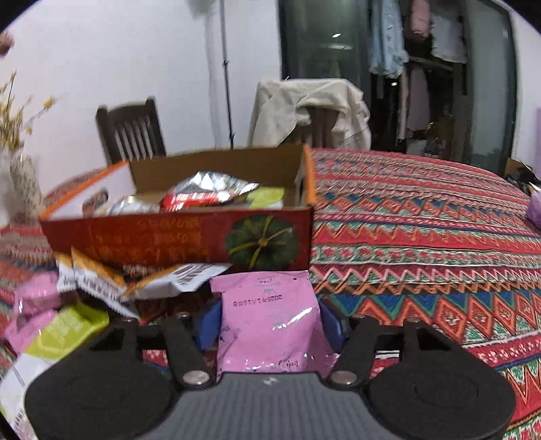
| the spot at (174,231) z-depth | 19.5 centimetres |
| depth to the cardboard box located at (152,242) | 20.6 centimetres |
| the white-and-orange packet located at (189,274) farther than the pink snack packet located at (271,325) by | 5.9 centimetres |
